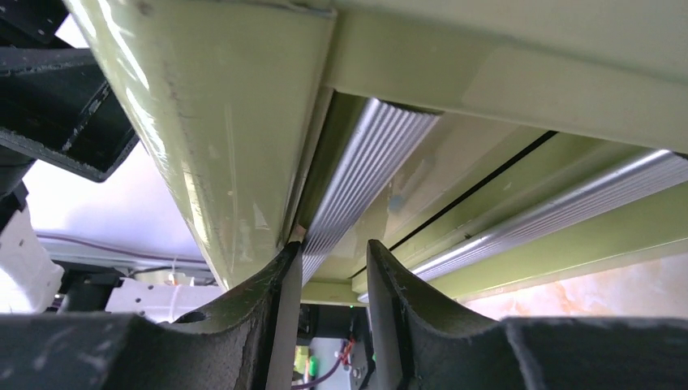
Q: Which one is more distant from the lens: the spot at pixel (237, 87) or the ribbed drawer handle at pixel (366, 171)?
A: the ribbed drawer handle at pixel (366, 171)
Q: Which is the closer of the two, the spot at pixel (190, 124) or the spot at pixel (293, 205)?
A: the spot at pixel (190, 124)
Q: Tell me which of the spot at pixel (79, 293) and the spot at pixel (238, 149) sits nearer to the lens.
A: the spot at pixel (238, 149)
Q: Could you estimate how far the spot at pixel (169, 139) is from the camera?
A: approx. 80 mm
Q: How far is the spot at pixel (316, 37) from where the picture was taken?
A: approx. 57 mm
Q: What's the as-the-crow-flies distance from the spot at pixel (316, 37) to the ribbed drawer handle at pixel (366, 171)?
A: approx. 40 mm
